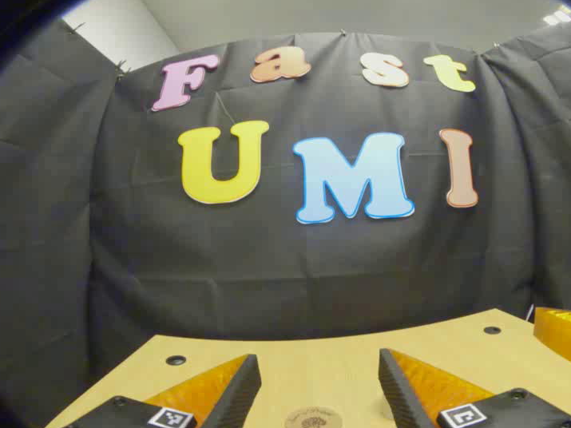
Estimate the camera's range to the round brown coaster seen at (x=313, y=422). Roughly 292 mm from the viewpoint.
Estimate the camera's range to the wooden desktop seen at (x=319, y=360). Roughly 520 mm from the viewpoint.
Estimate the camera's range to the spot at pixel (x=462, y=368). Roughly 356 mm from the viewpoint.
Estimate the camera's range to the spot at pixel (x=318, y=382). Roughly 424 mm from the viewpoint.
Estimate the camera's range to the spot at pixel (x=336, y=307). Roughly 789 mm from the viewpoint.
